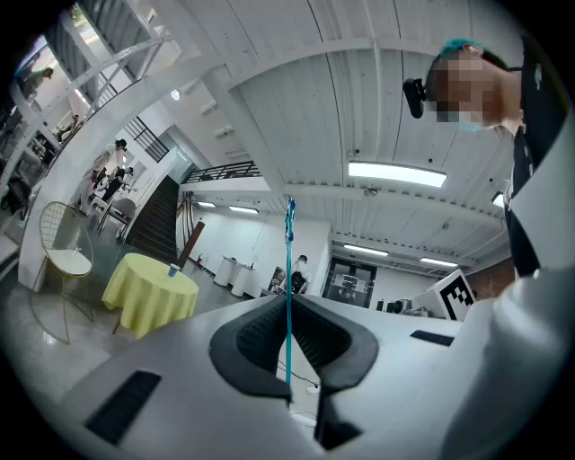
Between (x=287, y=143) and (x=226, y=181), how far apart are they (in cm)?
251.5

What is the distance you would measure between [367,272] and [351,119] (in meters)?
5.110

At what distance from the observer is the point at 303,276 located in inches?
101.28

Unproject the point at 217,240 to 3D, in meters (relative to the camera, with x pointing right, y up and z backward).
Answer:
(-2.446, -0.396, -4.453)

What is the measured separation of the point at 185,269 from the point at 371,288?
5983 millimetres

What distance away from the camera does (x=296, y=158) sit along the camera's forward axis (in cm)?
206.6

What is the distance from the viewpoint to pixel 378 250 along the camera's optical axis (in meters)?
2.998

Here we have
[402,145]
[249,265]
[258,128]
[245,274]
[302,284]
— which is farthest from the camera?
[249,265]

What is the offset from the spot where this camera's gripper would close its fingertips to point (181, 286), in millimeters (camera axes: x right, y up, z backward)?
(-736, -341, -646)

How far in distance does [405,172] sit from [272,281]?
3.078m

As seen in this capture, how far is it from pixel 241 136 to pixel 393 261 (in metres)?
5.573

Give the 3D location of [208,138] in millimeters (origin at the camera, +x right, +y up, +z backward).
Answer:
(-4329, 4993, -6043)

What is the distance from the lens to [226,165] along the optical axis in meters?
4.573

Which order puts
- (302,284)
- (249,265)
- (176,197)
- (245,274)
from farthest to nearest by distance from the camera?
(176,197) > (249,265) > (245,274) > (302,284)

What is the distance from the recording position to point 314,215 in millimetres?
3446

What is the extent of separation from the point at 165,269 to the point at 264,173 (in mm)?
2083

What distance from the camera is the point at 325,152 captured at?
177.9 cm

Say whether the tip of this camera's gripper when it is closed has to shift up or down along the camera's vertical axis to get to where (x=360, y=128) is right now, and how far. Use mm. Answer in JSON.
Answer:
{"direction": "up", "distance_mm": 1254}

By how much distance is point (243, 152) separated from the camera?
267.88 inches

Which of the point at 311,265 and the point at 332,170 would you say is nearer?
the point at 332,170

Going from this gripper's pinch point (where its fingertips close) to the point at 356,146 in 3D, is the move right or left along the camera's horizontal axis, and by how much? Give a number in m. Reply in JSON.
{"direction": "right", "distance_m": 0.898}

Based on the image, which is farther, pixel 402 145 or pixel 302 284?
pixel 302 284

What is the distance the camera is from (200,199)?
5.175m

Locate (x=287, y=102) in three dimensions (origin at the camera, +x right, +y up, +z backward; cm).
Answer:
(0.6, 153.4, -129.0)

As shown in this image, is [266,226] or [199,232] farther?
[266,226]

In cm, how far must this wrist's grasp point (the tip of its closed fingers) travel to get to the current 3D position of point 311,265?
310.5

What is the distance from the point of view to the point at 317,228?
343.7 cm
